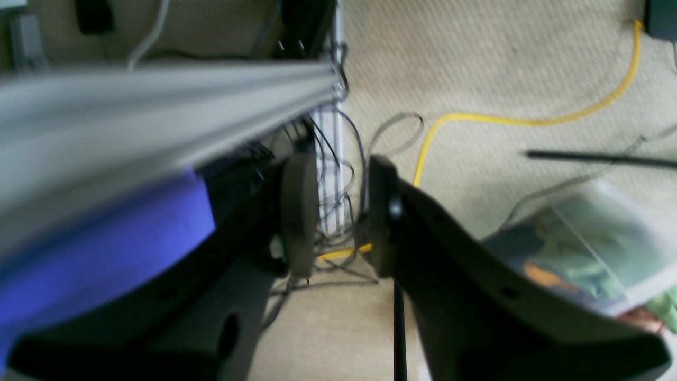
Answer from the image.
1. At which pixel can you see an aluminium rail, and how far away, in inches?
(159, 106), 6 inches
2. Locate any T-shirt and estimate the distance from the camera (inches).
No T-shirt in view, so I can't say.
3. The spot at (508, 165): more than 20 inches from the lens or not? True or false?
True
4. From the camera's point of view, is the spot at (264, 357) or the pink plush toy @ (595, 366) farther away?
I can't see the pink plush toy here.
